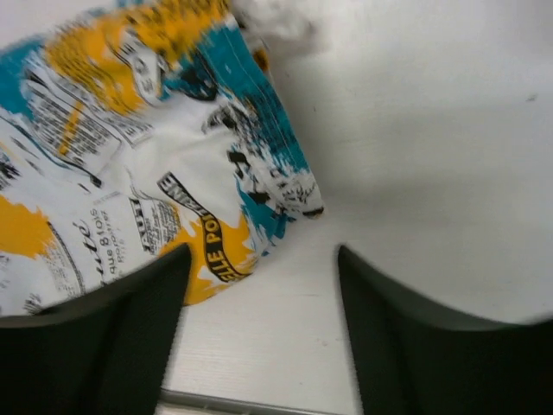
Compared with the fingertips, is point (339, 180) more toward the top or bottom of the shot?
top
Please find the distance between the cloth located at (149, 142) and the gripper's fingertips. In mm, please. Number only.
130
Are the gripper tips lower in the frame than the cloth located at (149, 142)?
yes
